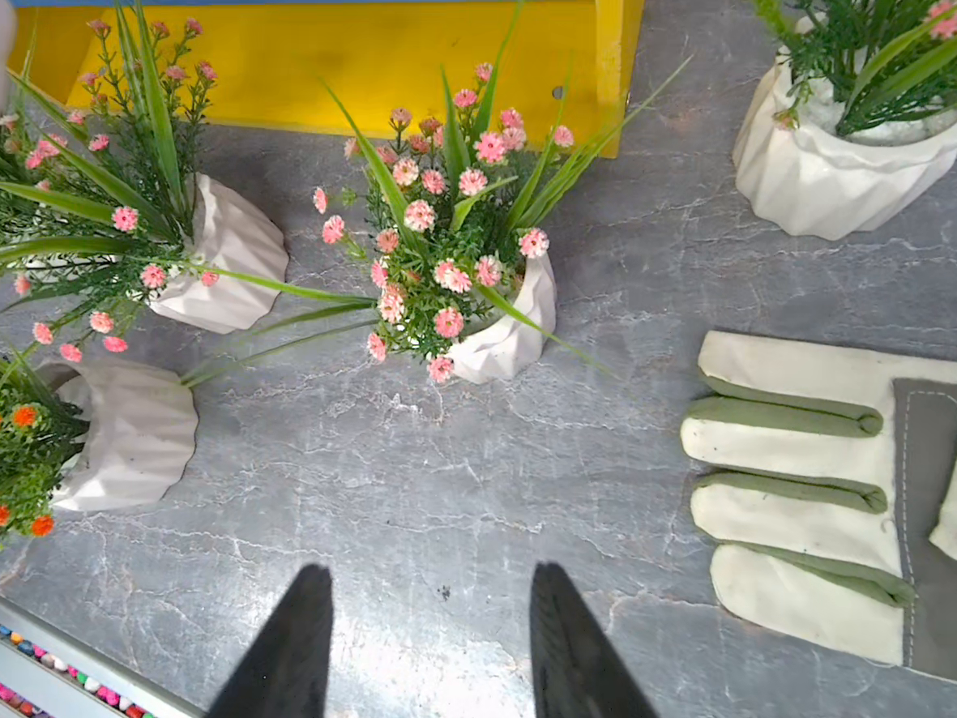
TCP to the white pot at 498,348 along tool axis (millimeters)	166
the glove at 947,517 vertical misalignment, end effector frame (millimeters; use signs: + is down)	110
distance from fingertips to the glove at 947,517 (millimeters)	286
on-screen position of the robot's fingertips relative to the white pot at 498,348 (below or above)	below
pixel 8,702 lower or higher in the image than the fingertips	lower
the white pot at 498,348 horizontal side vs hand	right
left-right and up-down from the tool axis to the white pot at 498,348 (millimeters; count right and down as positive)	[35, 56]
